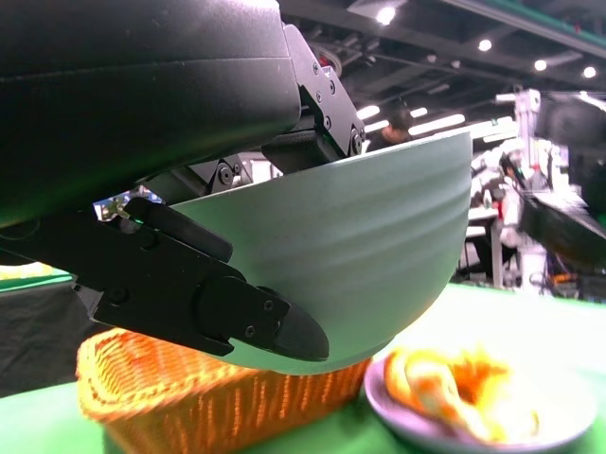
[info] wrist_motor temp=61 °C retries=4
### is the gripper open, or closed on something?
it's closed around the rim of a bowl.

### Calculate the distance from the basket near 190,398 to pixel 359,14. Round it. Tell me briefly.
approx 4.4 metres

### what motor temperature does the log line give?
61 °C

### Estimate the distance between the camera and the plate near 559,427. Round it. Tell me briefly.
Its depth is about 0.3 metres.

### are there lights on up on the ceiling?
yes, there are several lights on up there.

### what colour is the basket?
the basket is orange.

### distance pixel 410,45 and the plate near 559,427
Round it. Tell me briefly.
The distance is about 5.1 metres.

